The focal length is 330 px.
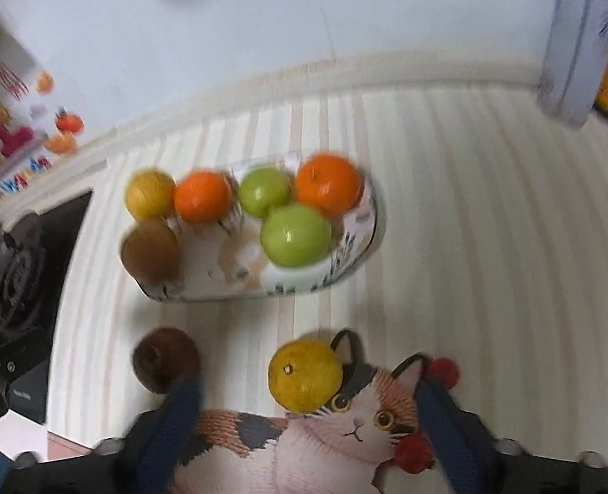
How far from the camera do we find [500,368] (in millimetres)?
226

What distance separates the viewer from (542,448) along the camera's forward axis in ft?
0.596

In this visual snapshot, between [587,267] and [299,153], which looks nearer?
[587,267]

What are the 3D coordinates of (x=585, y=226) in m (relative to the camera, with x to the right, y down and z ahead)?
(0.299, -0.035, 0.256)

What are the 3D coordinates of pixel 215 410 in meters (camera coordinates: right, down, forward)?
(-0.084, 0.150, 0.272)

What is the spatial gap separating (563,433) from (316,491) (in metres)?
0.225

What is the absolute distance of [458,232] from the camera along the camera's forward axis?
0.292 metres

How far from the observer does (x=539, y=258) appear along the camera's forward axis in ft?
0.845

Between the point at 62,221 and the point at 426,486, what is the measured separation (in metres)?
0.670

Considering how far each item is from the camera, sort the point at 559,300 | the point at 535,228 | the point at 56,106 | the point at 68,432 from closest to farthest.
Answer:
1. the point at 559,300
2. the point at 535,228
3. the point at 68,432
4. the point at 56,106

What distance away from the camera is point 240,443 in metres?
0.253

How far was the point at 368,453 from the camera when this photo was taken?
22.4 cm

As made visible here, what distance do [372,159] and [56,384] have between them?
1.690ft

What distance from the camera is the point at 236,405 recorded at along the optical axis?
0.270 m

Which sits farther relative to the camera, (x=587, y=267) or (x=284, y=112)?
(x=284, y=112)

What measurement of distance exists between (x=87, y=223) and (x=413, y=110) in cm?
51.6

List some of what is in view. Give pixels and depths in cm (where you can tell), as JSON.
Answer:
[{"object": "cat-picture mat", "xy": [310, 458], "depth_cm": 23.3}, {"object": "grey can", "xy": [576, 32]}, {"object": "yellow fruit", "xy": [306, 374], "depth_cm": 21.6}]

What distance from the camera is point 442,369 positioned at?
226 millimetres
